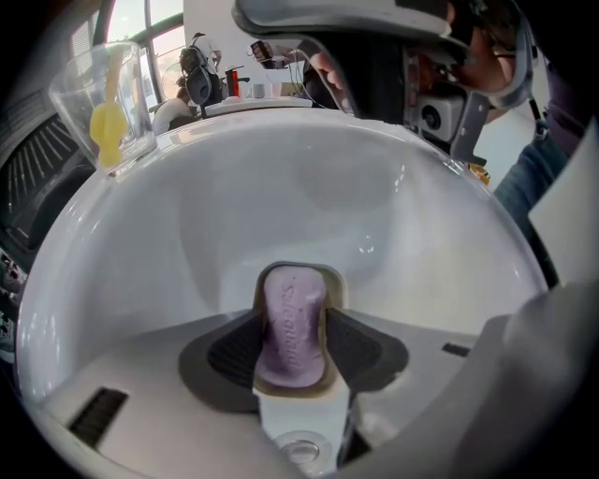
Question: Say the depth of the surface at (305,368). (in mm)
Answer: Approximately 80 mm

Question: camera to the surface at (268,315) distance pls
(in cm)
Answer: Approximately 8.8 cm

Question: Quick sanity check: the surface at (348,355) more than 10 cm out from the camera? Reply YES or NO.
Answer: NO

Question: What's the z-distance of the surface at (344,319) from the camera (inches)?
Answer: Approximately 2.9 in

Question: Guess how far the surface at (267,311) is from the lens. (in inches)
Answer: Approximately 3.5 in

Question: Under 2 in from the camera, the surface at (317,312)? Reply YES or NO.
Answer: NO

